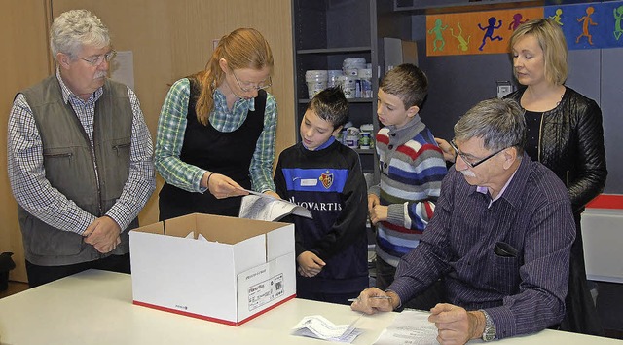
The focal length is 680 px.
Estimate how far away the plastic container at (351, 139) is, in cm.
390.8
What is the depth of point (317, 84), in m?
3.924
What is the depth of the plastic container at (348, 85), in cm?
383.8
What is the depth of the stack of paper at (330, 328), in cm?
175.2
